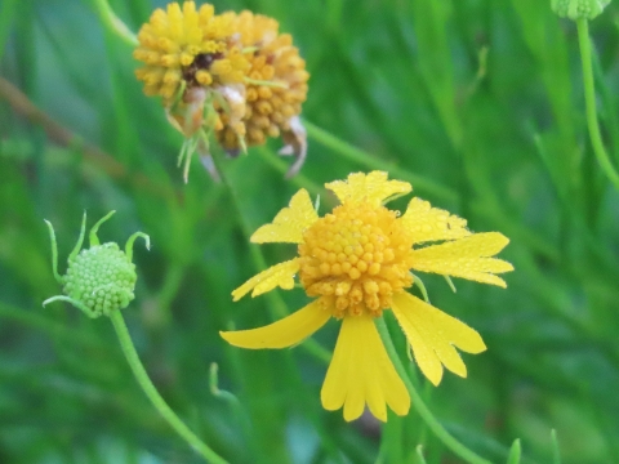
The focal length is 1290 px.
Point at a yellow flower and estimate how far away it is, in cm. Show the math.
Pixel: (370, 285)
Edge pixels: (241, 347), (499, 233)
Size in pixels = √((499 - 241)² + (347 - 233)²) = 282 px
Physical size ≈ 2.5 cm
Depth = focal length × physical size / size in pixels = 1290 × 2.5 / 282 = 11.4 cm
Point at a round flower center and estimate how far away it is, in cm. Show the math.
Pixel: (356, 259)
Edge pixels: (321, 300), (395, 212)
Size in pixels = √((395 - 321)² + (300 - 212)²) = 115 px
Physical size ≈ 1.0 cm
Depth = focal length × physical size / size in pixels = 1290 × 1.0 / 115 = 11.2 cm
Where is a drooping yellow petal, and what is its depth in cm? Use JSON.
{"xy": [281, 329], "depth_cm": 11.4}
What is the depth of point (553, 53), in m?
0.144
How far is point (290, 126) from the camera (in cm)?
13.5
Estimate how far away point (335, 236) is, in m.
0.115
